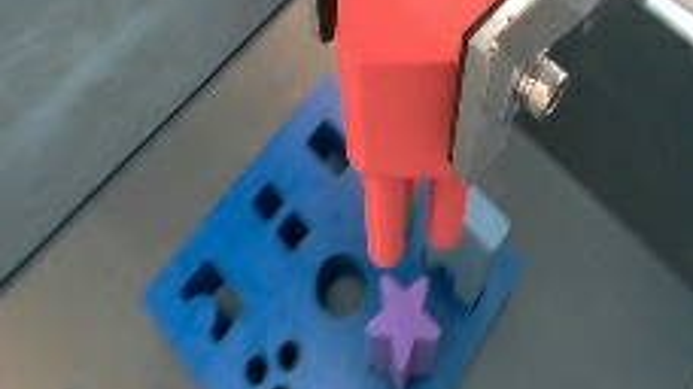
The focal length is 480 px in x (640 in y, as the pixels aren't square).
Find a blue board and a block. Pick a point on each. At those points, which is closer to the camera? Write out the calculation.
Blue board: pixel (232, 332), depth ~ 38.1 cm
Block: pixel (402, 338), depth ~ 27.7 cm
Depths: 27.7 < 38.1
Closer: block
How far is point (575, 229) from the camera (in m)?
0.46
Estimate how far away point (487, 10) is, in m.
0.12
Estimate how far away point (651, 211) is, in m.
0.43
